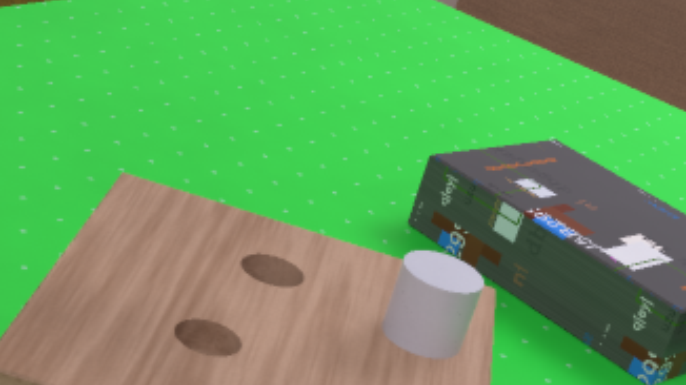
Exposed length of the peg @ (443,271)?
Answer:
15 mm
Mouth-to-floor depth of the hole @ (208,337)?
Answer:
6 mm
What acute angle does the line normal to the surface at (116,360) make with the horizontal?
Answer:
90°
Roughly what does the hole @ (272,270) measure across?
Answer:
13 mm
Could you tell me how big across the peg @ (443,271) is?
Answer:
16 mm
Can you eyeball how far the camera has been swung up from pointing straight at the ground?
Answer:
68°
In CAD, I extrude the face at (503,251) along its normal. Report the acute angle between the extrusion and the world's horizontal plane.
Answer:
0°
